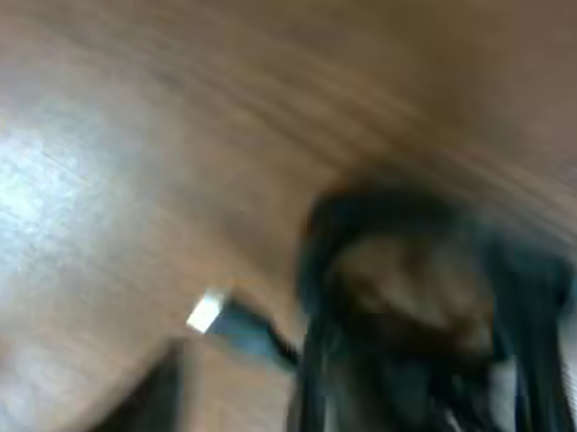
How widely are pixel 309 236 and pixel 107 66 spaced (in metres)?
0.128

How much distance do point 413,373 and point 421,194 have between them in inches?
3.16

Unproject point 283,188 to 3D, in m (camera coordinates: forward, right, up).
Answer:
(0.191, -0.003, 0.012)

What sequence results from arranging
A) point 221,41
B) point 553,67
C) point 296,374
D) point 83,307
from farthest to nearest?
point 83,307
point 296,374
point 221,41
point 553,67

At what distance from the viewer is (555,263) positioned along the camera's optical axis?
17.1 centimetres

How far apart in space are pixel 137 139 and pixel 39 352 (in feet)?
0.515

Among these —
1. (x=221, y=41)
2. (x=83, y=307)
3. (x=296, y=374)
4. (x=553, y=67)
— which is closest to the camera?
(x=553, y=67)

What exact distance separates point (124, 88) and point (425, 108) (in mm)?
139

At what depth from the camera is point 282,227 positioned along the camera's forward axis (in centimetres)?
19.6

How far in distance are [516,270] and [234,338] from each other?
134mm

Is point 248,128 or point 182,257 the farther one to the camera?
point 182,257

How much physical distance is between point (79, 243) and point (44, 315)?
0.193ft

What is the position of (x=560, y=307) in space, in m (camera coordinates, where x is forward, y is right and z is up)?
(0.174, 0.109, -0.037)

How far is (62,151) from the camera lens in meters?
0.216

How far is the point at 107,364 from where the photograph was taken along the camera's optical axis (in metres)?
0.242

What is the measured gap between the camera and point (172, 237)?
0.212m

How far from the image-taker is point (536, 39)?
0.512ft

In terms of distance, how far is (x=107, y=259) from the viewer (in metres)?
0.225

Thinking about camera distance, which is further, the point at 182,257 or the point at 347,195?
the point at 182,257

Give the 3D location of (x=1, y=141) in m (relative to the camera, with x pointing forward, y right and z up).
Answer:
(0.224, -0.161, 0.042)

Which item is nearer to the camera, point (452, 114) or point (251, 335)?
point (452, 114)

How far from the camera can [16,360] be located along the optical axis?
26.0cm

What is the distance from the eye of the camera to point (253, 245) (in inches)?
7.92
